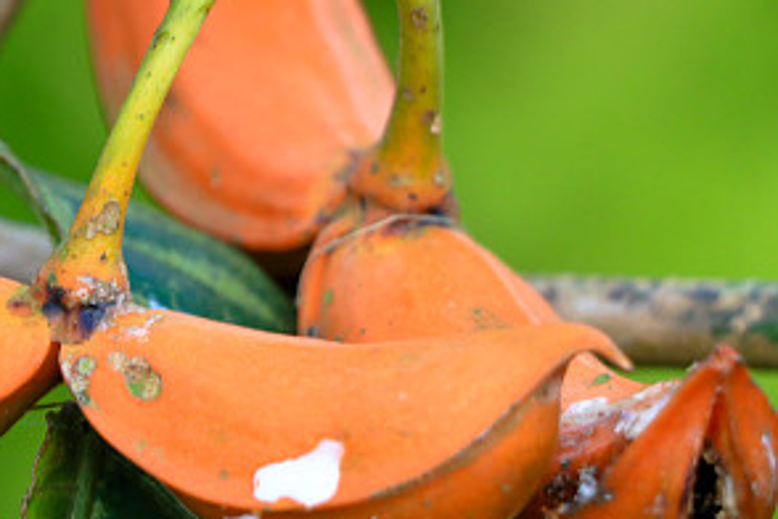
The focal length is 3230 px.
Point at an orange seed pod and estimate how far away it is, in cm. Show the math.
Pixel: (332, 430)
Edge pixels: (83, 409), (554, 456)
Apparent size = √((554 - 83)² + (456 - 409)²) = 473 px
Actual size ≈ 2.9 cm
Distance = focal length · actual size / apparent size = 3230 · 2.9 / 473 = 19.8 cm
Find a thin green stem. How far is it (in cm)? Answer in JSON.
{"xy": [416, 1], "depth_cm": 21.8}
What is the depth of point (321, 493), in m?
0.197
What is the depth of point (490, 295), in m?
0.226
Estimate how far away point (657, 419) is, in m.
0.204
